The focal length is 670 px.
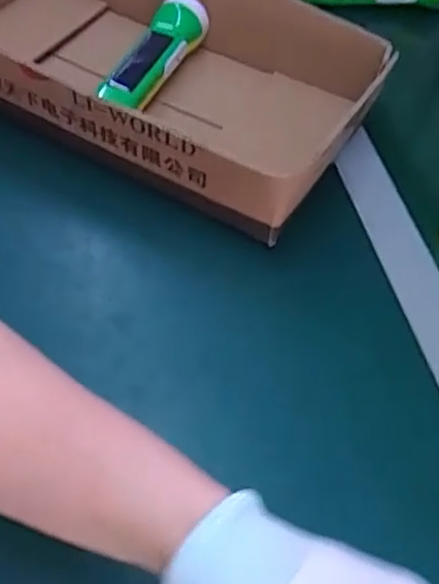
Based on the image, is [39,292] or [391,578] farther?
[39,292]

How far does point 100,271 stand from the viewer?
1.707ft

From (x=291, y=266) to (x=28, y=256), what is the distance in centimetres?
20.6

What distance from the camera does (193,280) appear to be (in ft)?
1.718

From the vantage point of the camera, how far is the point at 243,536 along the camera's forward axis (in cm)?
27.0

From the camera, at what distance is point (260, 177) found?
1.622 ft

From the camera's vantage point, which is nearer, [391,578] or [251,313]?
[391,578]

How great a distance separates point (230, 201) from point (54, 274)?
0.149 meters

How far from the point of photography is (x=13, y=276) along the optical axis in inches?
20.14

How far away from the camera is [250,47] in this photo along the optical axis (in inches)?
26.14

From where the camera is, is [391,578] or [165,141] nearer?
[391,578]

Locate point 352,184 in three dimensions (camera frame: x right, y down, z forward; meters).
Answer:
(0.112, -0.093, 0.588)

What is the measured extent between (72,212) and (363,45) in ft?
1.011

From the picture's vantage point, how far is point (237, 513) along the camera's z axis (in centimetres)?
27.5

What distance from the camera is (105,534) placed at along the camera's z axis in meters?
0.294

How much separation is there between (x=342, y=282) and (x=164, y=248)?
0.138 meters

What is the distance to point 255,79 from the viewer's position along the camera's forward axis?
675 mm

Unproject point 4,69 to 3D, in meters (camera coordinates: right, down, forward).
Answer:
(-0.180, -0.187, 0.539)

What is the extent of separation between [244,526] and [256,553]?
0.034ft

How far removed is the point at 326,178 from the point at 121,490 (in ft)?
1.278

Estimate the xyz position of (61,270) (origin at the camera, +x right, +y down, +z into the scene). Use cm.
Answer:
(-12.3, -1.7, 51.0)
